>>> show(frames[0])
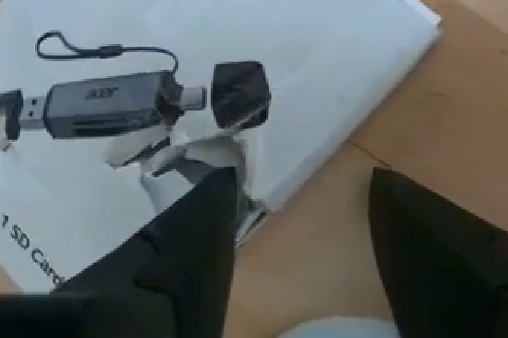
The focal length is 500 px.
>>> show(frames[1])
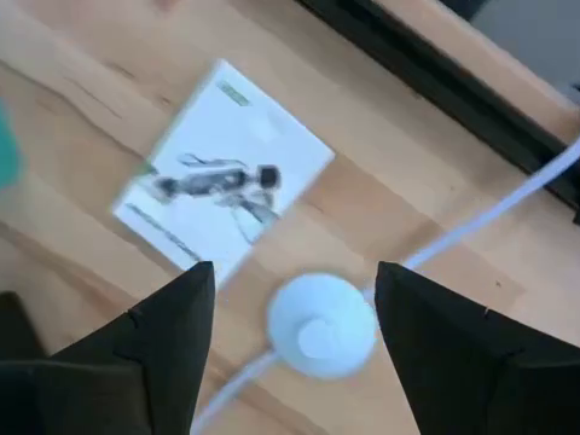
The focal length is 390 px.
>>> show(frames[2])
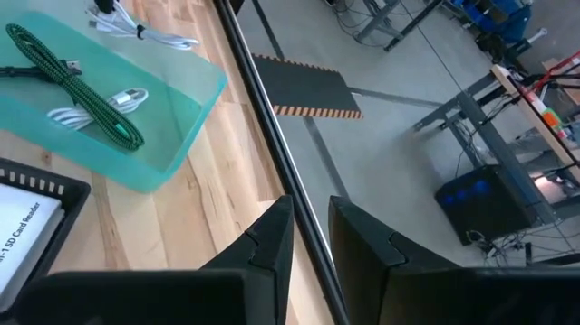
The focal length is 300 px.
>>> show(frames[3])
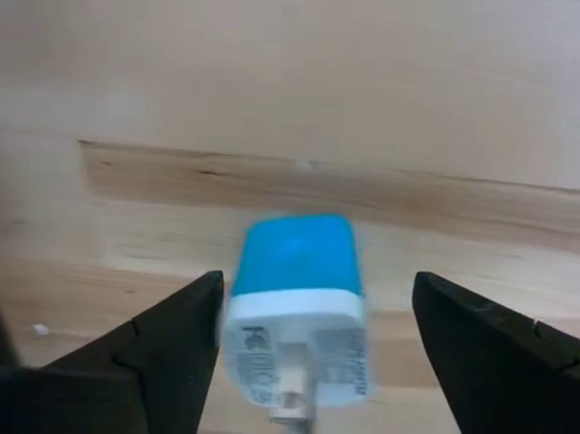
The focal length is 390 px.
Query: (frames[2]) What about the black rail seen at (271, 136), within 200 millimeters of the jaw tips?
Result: nope
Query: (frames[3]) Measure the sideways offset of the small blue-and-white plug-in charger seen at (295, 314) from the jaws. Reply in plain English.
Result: Close to 8 millimeters left.
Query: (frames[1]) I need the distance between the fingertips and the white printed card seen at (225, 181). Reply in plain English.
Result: roughly 134 millimeters
